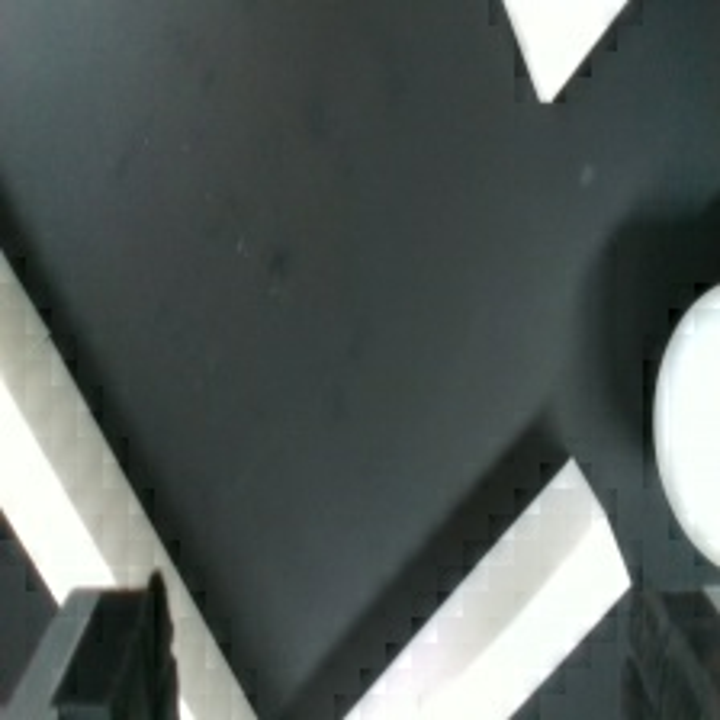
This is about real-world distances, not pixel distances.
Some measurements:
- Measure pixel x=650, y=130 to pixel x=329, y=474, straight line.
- 5.8 in
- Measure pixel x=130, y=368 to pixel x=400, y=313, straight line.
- 4.3 in
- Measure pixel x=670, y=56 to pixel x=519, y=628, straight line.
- 5.2 in
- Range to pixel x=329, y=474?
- 8.5 in
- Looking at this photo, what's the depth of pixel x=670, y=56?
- 7.5 in
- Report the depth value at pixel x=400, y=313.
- 8.0 in
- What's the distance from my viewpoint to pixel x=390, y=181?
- 7.7 in
